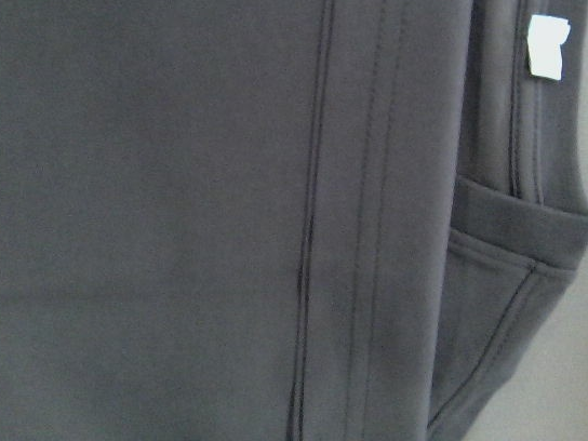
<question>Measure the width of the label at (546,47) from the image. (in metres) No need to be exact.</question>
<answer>Around 0.01 m</answer>
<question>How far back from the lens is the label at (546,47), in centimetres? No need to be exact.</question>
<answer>Around 16 cm</answer>
